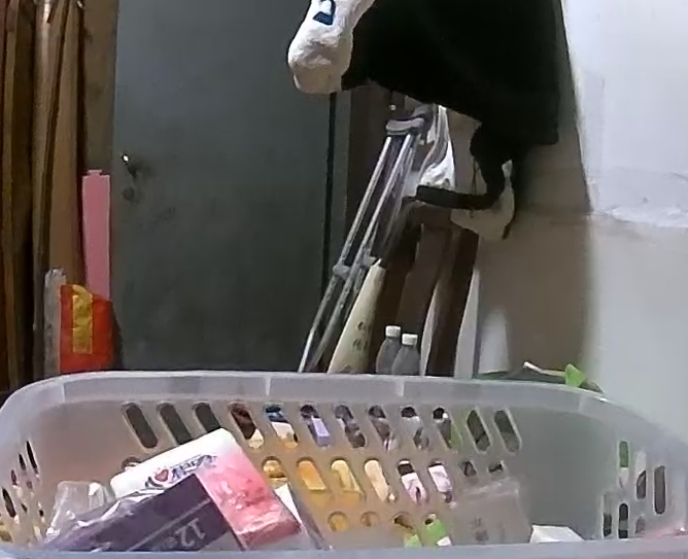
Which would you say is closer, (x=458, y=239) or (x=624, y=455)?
(x=624, y=455)

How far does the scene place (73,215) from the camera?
2.503m

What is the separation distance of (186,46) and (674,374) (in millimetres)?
2016

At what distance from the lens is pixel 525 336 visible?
142.8cm

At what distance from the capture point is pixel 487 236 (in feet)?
4.825

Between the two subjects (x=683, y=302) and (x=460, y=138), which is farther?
(x=460, y=138)

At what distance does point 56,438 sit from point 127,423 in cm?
3.7

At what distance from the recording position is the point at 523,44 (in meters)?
1.284

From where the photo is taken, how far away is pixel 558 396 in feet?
1.239

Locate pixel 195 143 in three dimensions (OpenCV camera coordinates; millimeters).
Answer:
(-494, -476, 2568)

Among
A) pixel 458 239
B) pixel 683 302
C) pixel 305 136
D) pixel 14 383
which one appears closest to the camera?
pixel 683 302

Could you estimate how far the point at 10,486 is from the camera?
241 millimetres

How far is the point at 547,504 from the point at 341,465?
0.361ft

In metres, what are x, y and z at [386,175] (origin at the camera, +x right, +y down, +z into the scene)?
(0.107, -0.264, 1.922)

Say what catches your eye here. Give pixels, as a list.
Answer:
- clear basket (360, 551)

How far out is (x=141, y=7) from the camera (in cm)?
245.3

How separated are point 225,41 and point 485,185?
1.511 m

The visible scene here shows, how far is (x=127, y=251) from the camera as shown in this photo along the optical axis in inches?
100.02
